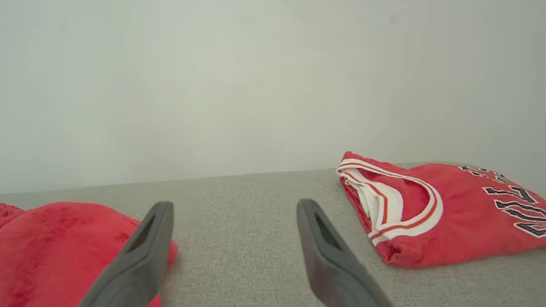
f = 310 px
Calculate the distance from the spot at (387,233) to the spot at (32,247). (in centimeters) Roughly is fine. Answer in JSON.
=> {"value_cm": 28}
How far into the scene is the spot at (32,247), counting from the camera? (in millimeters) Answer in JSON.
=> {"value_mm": 203}
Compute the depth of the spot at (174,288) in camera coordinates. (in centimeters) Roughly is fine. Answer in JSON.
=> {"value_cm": 24}
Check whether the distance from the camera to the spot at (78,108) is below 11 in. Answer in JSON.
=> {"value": false}
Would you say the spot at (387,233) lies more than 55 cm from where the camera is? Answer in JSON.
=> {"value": false}
